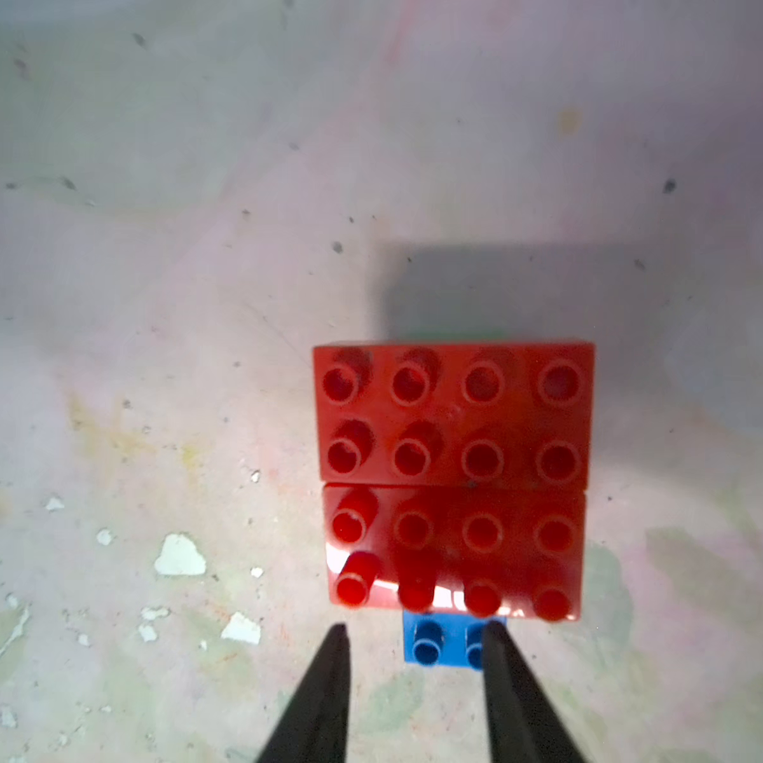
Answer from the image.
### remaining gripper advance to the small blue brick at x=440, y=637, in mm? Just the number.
16

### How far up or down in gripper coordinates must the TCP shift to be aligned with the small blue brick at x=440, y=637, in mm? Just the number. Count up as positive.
-21

